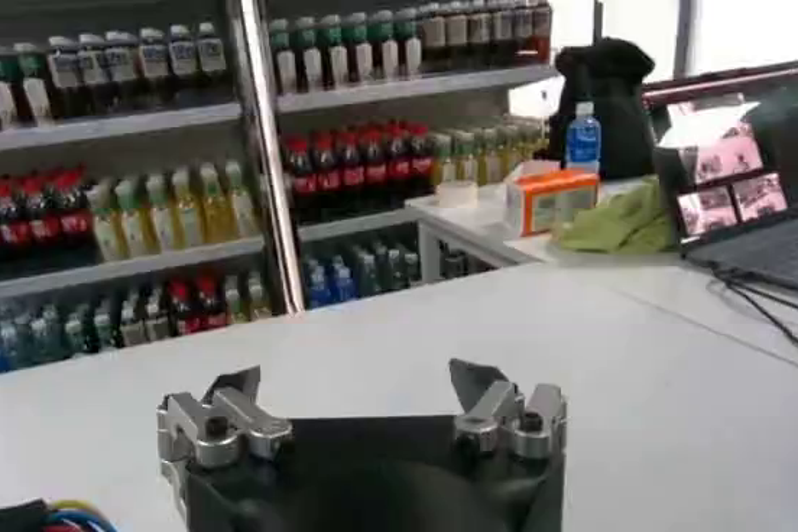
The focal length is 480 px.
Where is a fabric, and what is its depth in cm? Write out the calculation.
Position in the image: (625, 227)
Opposite edges: (602, 202), (627, 253)
Size in pixels = sqrt((627 - 602)^2 + (253 - 202)^2) = 57 px
True size: about 8.6 cm
Depth = focal length * true size / size in pixels = 480 * 8.6 / 57 = 72.4 cm
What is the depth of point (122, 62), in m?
1.20
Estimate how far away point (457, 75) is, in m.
1.41
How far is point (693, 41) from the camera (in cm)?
223.4
